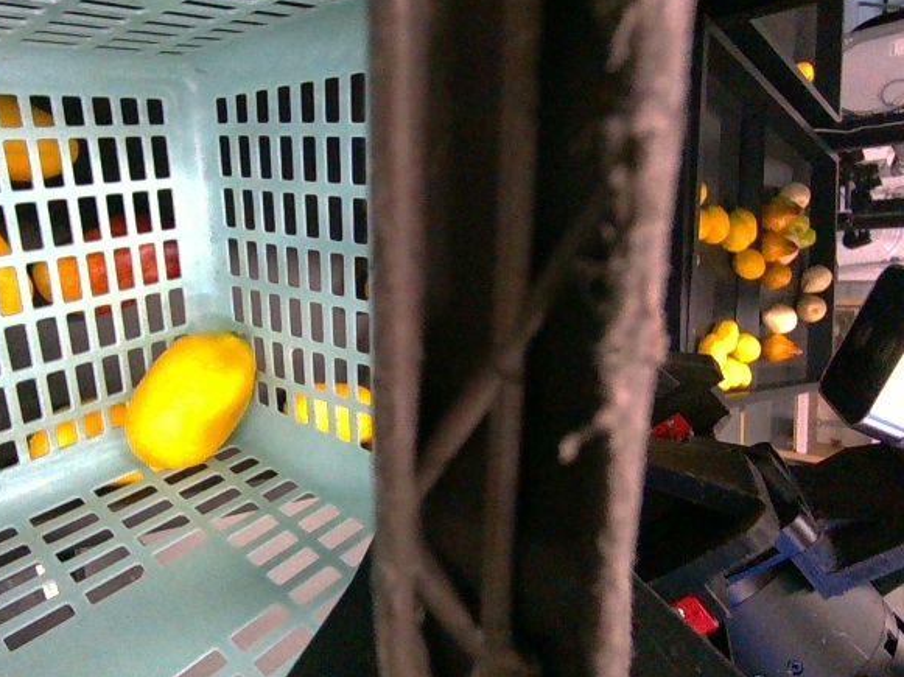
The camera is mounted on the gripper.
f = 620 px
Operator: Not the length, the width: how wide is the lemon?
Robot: ~5.5 cm
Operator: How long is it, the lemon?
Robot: ~8.1 cm
